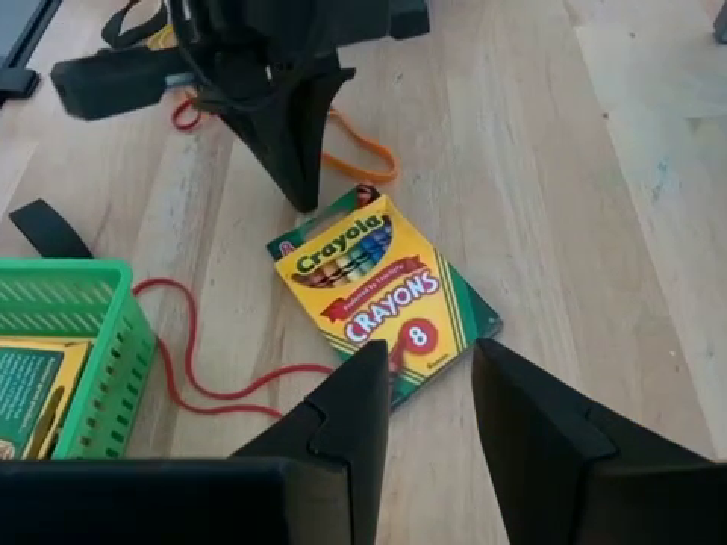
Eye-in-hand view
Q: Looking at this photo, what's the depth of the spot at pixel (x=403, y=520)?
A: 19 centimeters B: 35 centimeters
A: A
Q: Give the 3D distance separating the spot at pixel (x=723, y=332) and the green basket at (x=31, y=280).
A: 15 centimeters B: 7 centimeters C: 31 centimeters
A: C
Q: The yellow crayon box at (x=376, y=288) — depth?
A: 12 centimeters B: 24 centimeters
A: B
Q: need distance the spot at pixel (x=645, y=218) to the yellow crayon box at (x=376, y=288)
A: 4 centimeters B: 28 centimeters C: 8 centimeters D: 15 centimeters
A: D
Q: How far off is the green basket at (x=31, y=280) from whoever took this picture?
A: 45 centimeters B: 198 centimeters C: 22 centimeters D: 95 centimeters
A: C
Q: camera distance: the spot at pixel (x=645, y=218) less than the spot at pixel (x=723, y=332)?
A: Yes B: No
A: B
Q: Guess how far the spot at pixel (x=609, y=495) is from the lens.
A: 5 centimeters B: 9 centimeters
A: A
